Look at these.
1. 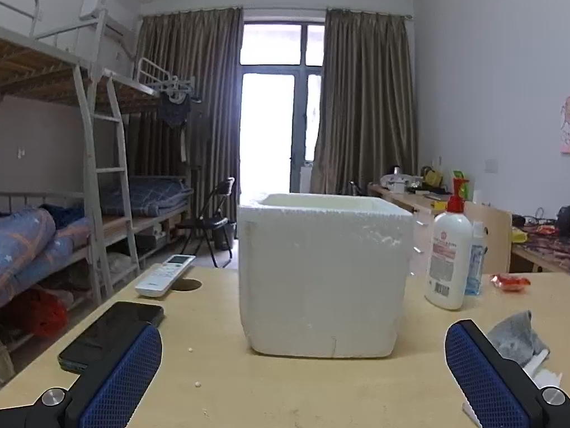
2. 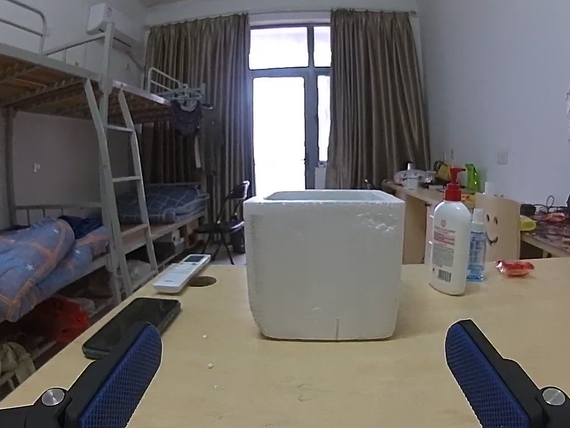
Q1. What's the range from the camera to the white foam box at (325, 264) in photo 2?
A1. 365 mm

